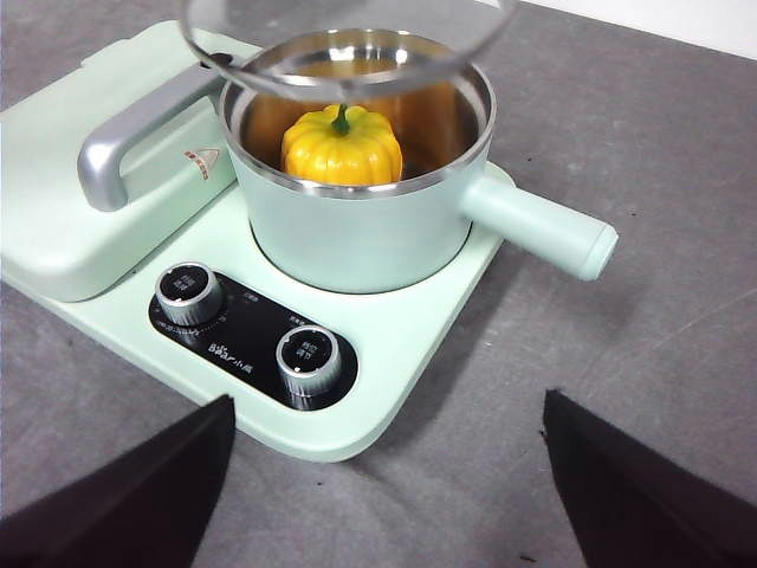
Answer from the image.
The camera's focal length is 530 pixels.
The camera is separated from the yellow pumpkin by 13.3 in.
